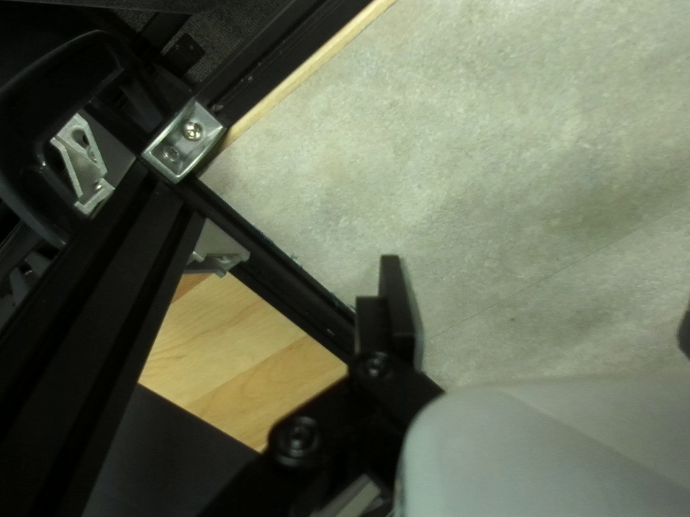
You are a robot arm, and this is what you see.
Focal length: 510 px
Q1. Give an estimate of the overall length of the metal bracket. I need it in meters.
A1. About 0.03 m.

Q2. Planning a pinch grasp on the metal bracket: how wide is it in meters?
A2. About 0.02 m.

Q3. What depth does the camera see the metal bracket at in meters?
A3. About 0.23 m.

